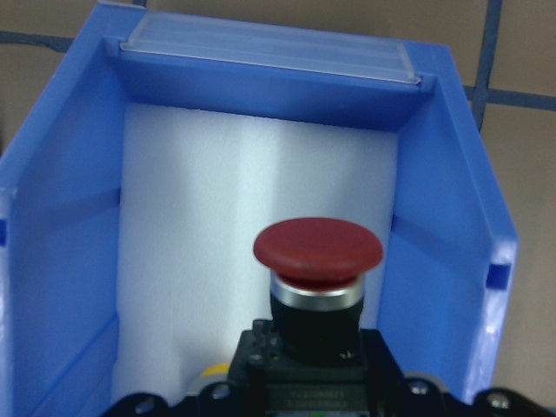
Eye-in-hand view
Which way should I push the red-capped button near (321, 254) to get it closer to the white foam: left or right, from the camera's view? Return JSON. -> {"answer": "left"}
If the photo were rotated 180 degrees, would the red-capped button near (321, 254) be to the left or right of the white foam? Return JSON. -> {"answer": "left"}
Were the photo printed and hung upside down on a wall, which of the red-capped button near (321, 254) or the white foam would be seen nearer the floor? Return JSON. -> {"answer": "the white foam"}
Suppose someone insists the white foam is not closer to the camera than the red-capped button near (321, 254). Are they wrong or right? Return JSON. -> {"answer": "right"}
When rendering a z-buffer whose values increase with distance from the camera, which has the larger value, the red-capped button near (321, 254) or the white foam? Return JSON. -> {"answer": "the white foam"}
